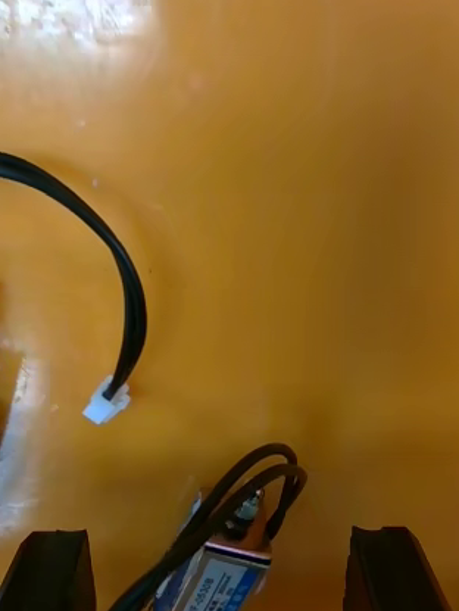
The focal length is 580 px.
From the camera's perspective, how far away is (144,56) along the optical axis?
0.084 metres

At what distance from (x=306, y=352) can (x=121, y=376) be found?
34 millimetres

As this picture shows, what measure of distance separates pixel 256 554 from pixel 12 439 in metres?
0.050

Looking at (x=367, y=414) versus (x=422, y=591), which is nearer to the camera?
(x=422, y=591)

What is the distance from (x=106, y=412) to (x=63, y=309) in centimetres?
1.9

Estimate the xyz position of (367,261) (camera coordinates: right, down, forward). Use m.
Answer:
(0.024, -0.008, 0.101)

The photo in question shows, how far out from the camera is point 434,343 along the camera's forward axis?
0.108 meters

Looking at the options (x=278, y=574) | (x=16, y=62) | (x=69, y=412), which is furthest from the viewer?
(x=278, y=574)

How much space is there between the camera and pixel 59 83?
0.085 m

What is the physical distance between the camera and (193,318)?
0.102m

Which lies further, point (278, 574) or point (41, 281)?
point (278, 574)

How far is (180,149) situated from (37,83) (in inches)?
0.92

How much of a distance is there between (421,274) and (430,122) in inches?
1.03

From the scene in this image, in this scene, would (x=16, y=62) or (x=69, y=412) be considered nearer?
(x=16, y=62)

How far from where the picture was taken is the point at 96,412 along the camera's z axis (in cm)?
10.2

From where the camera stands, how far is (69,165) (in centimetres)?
9.0

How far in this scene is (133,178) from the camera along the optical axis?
0.300 ft

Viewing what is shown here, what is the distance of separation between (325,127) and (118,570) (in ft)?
0.323

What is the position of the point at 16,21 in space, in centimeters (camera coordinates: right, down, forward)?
(-3.1, -4.1, 8.1)

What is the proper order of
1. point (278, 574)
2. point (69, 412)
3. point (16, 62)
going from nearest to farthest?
point (16, 62) < point (69, 412) < point (278, 574)

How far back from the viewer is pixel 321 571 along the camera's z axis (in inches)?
5.07

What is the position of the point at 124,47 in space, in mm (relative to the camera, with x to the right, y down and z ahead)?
(-16, -38, 84)

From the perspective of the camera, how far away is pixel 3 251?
94mm
